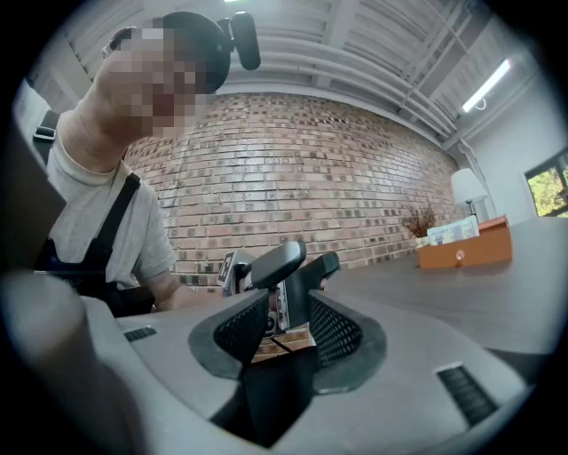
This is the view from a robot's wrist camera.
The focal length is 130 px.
measured depth of the spot at pixel 301,238: 25 inches
the spot at pixel 288,304 distance from viewpoint: 6 inches
distance the spot at pixel 288,304 to the spot at pixel 301,238: 19 inches
